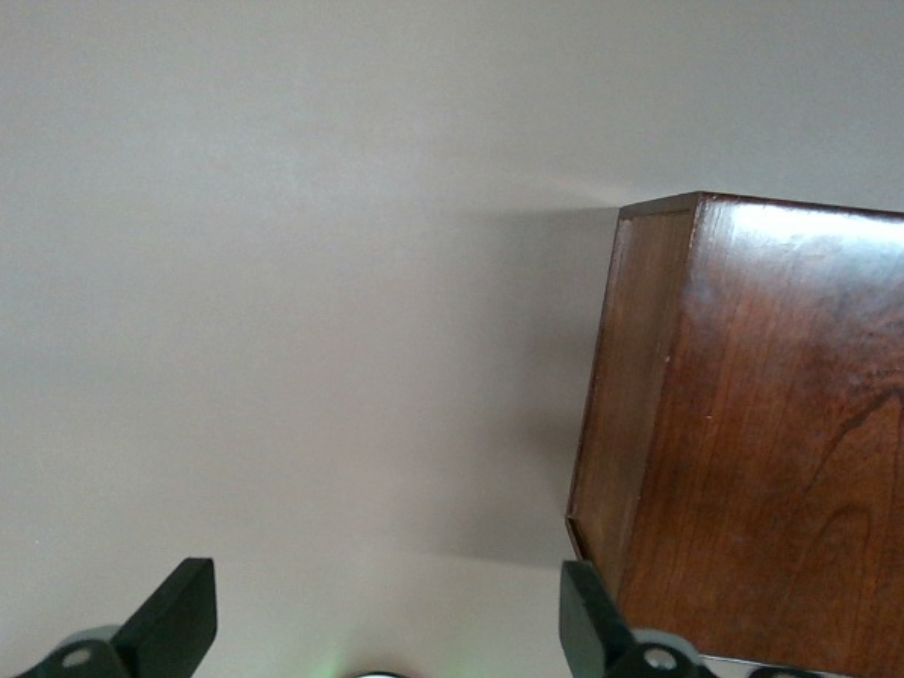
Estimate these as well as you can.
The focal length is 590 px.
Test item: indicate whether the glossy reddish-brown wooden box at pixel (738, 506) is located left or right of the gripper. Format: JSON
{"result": "right"}

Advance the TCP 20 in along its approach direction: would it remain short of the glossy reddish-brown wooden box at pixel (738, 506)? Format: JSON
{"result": false}

